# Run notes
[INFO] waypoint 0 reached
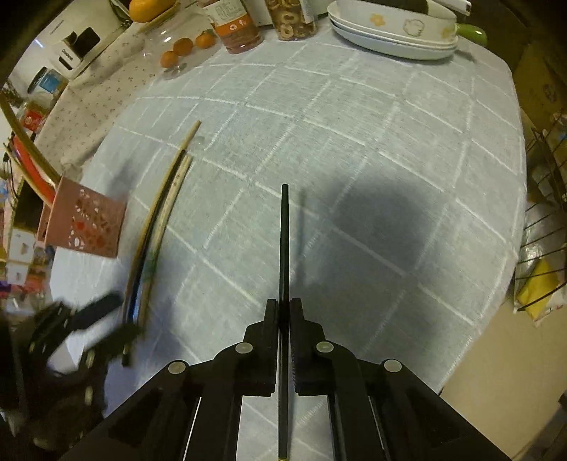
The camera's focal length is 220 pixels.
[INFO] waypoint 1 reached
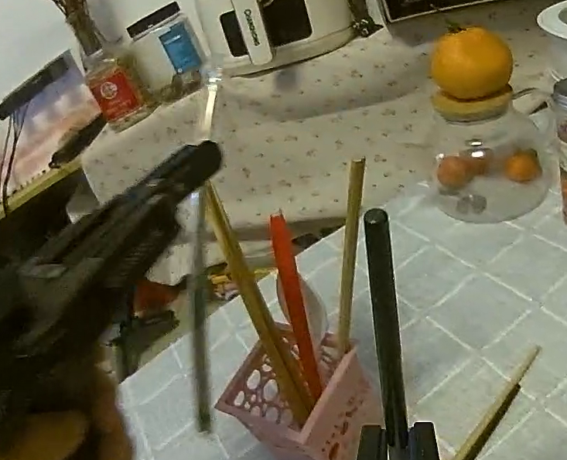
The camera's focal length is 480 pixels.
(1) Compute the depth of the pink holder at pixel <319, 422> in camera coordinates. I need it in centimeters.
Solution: about 26.2 centimeters
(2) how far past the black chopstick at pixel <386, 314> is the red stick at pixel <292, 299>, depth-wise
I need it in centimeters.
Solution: about 16.7 centimeters
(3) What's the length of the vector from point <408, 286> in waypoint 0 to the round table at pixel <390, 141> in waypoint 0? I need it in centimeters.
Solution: about 11.0 centimeters
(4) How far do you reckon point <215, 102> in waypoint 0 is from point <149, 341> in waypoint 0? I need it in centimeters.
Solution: about 26.3 centimeters
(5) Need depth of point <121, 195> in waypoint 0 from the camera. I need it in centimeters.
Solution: about 21.6 centimeters
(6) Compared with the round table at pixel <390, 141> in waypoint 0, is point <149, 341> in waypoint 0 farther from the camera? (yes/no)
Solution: yes
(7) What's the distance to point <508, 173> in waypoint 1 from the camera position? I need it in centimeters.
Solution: about 45.0 centimeters
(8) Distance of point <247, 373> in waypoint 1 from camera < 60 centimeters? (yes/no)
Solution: yes
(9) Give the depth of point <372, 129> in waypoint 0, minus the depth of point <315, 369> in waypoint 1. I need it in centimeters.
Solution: -15.1 centimeters
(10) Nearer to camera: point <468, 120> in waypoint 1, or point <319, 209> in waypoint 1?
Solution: point <468, 120> in waypoint 1
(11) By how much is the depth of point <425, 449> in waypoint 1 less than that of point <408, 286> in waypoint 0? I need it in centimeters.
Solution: 3.9 centimeters
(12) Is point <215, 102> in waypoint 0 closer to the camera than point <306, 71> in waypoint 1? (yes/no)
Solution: yes
